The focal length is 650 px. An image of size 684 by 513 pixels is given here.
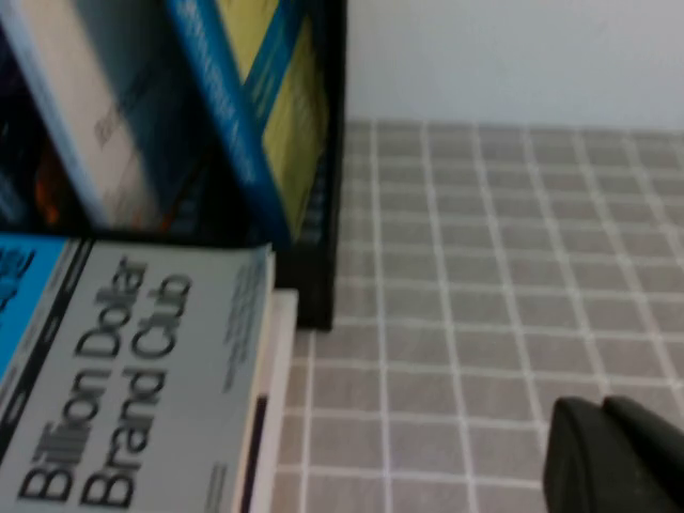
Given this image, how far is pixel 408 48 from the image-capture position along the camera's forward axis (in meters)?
0.603

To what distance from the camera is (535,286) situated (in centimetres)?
49.9

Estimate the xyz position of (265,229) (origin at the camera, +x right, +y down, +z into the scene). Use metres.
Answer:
(-0.053, -0.030, 0.466)

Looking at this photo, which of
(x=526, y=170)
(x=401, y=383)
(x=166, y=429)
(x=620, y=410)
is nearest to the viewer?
(x=620, y=410)

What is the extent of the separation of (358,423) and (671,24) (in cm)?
45.9

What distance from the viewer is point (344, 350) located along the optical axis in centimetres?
44.9

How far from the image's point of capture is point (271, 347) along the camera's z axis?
0.395 m

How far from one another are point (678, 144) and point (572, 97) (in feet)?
0.374

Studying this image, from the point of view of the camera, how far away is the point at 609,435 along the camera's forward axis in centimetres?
9.8

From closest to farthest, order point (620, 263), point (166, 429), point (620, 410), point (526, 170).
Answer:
point (620, 410), point (166, 429), point (620, 263), point (526, 170)

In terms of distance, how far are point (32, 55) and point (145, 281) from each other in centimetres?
13.9

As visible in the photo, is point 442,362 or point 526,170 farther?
point 526,170

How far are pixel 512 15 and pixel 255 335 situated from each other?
0.388 m

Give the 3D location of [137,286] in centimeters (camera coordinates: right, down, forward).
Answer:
(-12.3, 1.0, 39.4)

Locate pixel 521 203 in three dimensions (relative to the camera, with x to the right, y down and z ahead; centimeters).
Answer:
(15.9, -5.9, 57.1)

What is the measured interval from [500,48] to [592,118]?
12.9 cm

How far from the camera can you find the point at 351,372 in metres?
0.437

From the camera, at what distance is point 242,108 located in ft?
1.238

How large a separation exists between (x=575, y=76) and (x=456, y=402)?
36.6 centimetres

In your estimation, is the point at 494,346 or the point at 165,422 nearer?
the point at 165,422

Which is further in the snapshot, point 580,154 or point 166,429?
point 580,154

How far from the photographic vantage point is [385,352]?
1.474ft

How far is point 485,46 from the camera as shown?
600 millimetres
